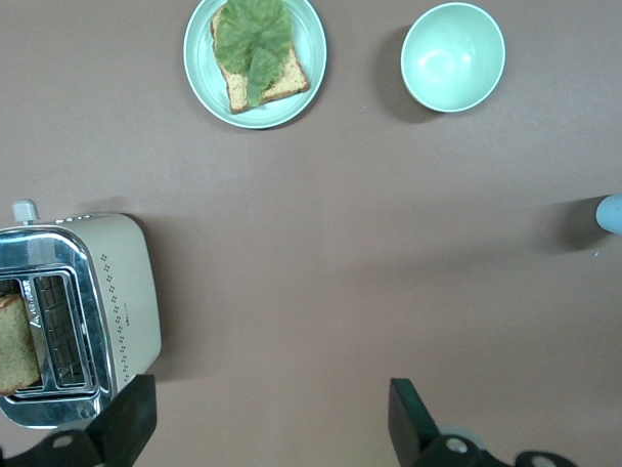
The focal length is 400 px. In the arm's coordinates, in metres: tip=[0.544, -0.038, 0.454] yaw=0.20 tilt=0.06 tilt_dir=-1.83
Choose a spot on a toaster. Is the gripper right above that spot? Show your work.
Toaster: pixel (80, 270)
Spot straight below the gripper: (299, 248)
Error right in the picture ≈ -0.244 m
Error up in the picture ≈ 0.005 m (measured in the arm's xy plane; from this camera angle, the point appears below the landing spot)
Picture right, in the arm's axes = (cos(yaw), sin(yaw)) = (cos(0.20), sin(0.20)) = (0.980, 0.199)
Picture up, in the arm's axes = (-sin(yaw), cos(yaw)) = (-0.199, 0.980)
Move = error right * picture right + error up * picture up = -0.244 * (0.980, 0.199) + 0.005 * (-0.199, 0.980) = (-0.240, -0.044) m
Target = tip + move = (0.544, -0.038) + (-0.240, -0.044) = (0.304, -0.082) m
Distance to move = sqrt((-0.240)^2 + (-0.044)^2) = 0.244 m
Lined up (within 0.02 m)? 0.244 >= 0.02, so no
